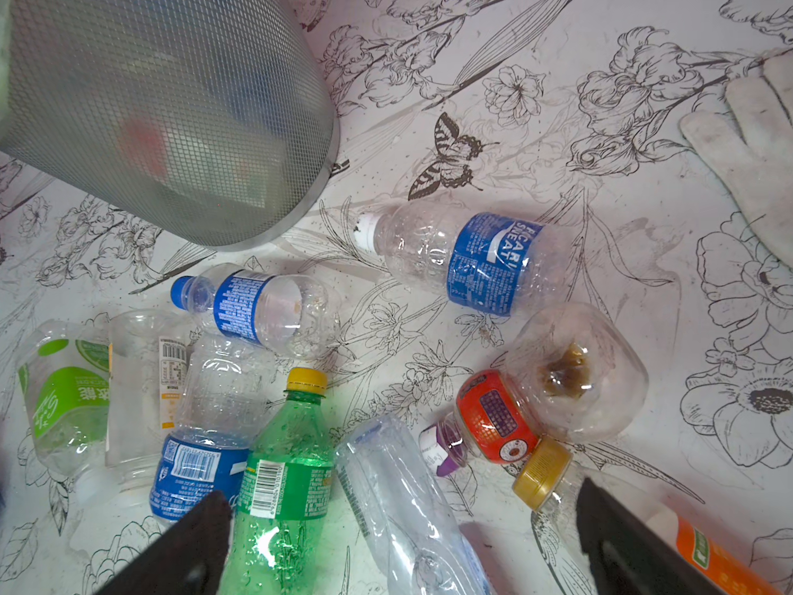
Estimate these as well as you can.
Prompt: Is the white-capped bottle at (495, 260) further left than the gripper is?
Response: No

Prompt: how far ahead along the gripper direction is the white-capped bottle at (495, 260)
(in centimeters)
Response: 15.9 centimeters

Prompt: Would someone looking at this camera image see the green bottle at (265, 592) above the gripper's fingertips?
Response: No

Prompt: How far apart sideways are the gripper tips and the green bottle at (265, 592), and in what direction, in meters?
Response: Left by 0.085 meters

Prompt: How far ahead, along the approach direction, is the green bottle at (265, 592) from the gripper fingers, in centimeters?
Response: 6.1 centimeters

